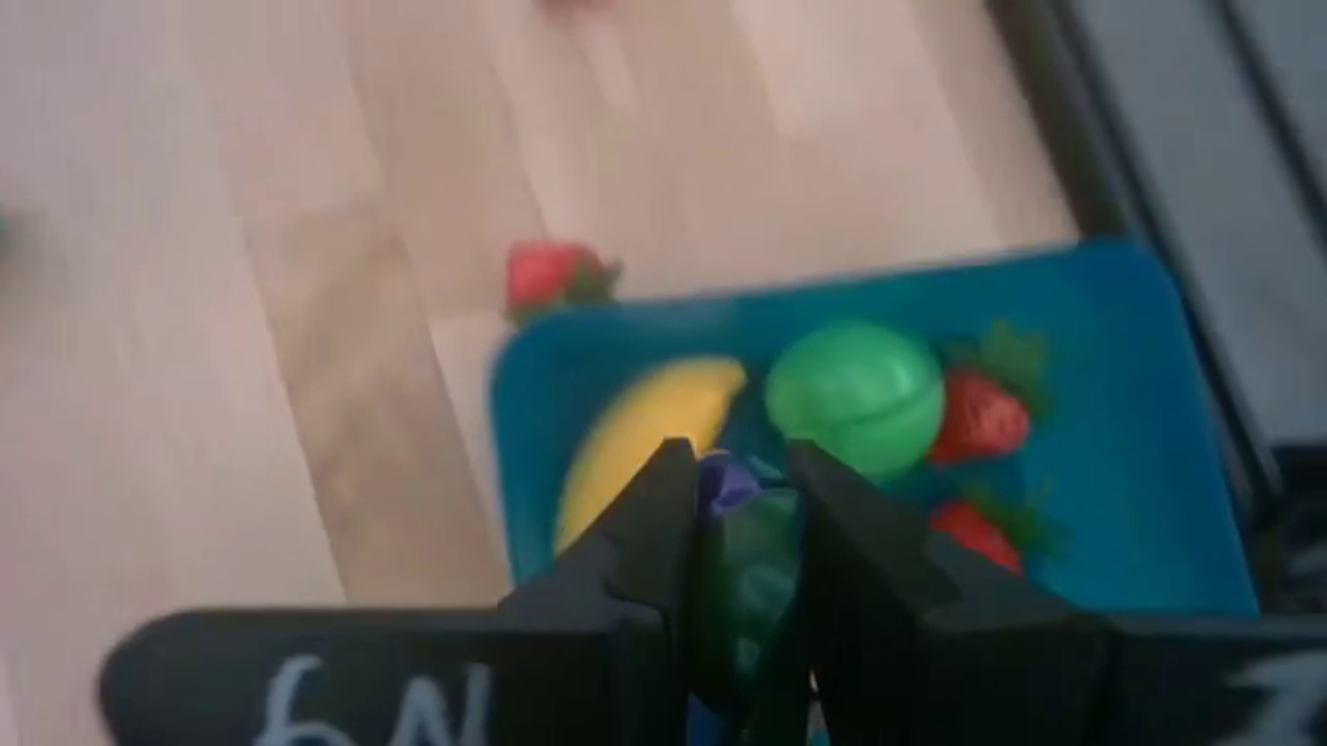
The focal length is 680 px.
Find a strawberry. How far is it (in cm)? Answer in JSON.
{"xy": [560, 276], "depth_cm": 20.5}
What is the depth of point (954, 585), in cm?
6.2
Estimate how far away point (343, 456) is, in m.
0.213
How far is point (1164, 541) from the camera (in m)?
0.196
